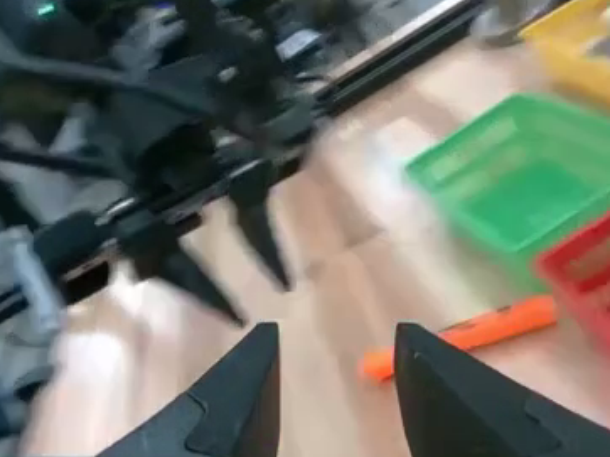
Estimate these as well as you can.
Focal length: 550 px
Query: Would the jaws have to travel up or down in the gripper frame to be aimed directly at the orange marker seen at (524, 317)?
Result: down
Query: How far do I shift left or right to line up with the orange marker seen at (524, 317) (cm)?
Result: right by 13.0
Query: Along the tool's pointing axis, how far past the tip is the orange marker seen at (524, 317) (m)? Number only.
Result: 0.191
